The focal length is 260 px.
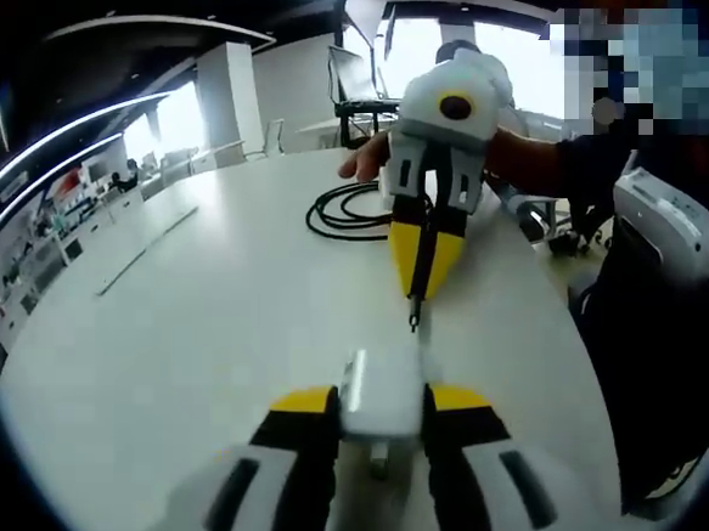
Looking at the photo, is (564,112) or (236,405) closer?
(236,405)

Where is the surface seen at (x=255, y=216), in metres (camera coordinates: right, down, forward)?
(-0.151, -0.074, 0.369)

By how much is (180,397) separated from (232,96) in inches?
176.52

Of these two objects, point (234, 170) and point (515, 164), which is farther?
point (234, 170)

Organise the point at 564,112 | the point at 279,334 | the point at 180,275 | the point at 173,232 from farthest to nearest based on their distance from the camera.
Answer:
the point at 564,112
the point at 173,232
the point at 180,275
the point at 279,334

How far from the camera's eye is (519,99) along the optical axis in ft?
9.756

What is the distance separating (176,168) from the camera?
2030 millimetres

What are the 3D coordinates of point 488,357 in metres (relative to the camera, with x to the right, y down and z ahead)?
(0.080, 0.056, 0.133)

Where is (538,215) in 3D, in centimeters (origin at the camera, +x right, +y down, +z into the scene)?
(86.8, -24.3, 97.9)

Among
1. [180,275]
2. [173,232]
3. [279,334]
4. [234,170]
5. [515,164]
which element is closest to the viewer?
[279,334]

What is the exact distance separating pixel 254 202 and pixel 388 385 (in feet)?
1.376

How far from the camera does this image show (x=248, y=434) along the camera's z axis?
11.2cm

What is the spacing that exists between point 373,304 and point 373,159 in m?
0.131

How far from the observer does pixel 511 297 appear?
169mm

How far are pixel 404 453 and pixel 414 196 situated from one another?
17.0 centimetres

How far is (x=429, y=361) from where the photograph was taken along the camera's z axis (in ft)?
0.460

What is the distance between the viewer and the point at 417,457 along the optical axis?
0.095 meters

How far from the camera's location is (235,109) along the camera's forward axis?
3.246m

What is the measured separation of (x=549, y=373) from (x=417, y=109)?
0.193 meters

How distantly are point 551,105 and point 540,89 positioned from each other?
0.355 metres

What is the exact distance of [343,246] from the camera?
0.261 m

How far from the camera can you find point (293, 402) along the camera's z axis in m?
0.089

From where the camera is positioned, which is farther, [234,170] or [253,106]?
[253,106]
